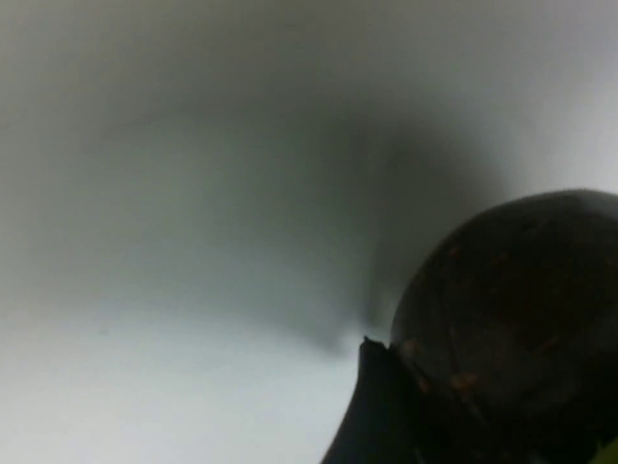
Operator: I want to know how far pixel (217, 308) is from the dark purple mangosteen at pixel (549, 309).
Robot: approx. 7.0 cm
Operator: I want to know how far pixel (409, 403) is from pixel (361, 35).
Robot: approx. 7.1 cm
Operator: I want to know how far pixel (425, 96) is from pixel (511, 193).
Robot: approx. 3.2 cm
Operator: I want to know how far pixel (594, 24) is from pixel (179, 431).
Robot: approx. 12.9 cm
